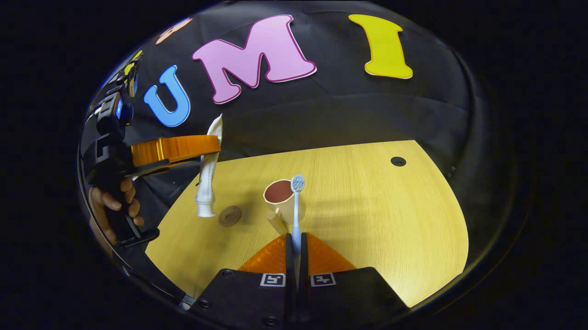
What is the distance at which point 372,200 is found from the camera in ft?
1.074

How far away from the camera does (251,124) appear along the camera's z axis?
52.1 cm

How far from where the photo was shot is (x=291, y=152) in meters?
0.636

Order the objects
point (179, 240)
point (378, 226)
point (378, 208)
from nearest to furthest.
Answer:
point (378, 226)
point (378, 208)
point (179, 240)

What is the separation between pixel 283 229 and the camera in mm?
293

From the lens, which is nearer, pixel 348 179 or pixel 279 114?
pixel 348 179

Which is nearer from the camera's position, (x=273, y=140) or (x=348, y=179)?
(x=348, y=179)

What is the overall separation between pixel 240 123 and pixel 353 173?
1.474 ft

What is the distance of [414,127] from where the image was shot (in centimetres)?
41.6

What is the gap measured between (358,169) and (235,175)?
0.496 m

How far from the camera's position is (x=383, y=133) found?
48.0cm

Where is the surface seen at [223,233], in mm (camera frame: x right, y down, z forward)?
(-210, 219, 368)

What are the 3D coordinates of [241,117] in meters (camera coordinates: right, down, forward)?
(-0.192, -0.219, 0.489)

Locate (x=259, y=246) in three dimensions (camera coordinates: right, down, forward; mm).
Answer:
(-83, 214, 309)

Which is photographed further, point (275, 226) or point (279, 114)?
point (279, 114)

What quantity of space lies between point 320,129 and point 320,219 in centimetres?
35.4

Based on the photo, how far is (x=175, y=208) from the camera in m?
0.532

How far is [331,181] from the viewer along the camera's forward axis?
426 millimetres

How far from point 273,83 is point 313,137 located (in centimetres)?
27.4

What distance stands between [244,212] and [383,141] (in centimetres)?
59.2

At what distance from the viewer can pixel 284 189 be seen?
0.359m

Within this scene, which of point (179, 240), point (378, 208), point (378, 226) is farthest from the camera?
point (179, 240)

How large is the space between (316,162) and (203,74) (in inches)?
21.85
